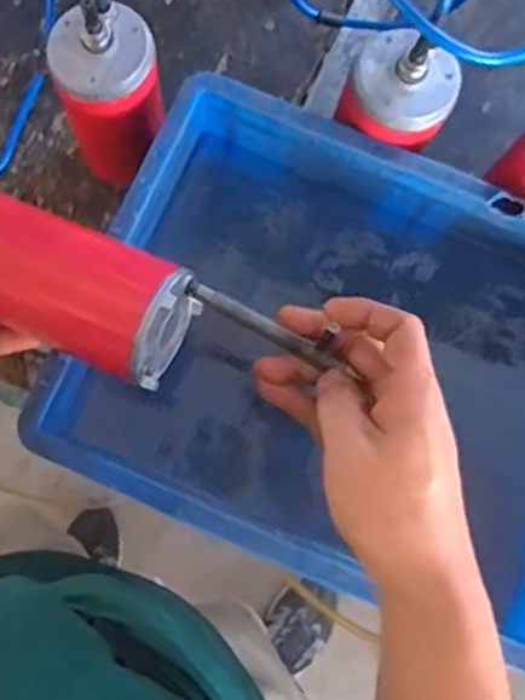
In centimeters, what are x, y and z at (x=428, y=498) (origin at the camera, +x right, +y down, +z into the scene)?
(7.9, 7.1, 38.3)

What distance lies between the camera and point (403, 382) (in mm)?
401

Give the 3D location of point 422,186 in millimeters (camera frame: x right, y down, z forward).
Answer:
(113, -118, 552)

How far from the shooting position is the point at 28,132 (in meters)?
0.67

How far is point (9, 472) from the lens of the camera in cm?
133.5

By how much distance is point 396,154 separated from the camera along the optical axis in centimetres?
54.8

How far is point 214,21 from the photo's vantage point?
2.302 ft

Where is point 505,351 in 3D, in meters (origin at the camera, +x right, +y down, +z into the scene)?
(0.194, -0.001, 0.641)

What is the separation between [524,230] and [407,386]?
21.6cm

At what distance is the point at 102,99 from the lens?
51.2cm

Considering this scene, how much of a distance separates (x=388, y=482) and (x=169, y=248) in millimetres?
313

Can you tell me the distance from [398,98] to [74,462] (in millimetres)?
328

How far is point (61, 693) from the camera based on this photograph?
12.38 inches

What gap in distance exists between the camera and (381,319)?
424 millimetres

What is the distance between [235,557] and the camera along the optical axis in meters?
1.36
